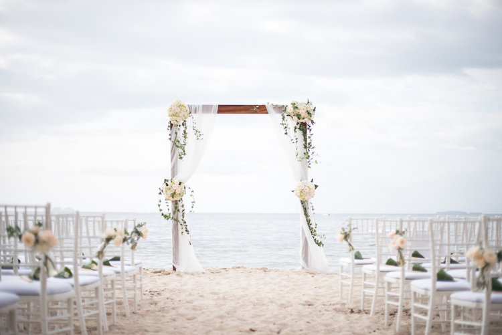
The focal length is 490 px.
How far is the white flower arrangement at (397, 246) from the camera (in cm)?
414.5
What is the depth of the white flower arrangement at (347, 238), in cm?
535.2
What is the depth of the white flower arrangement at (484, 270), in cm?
319.5
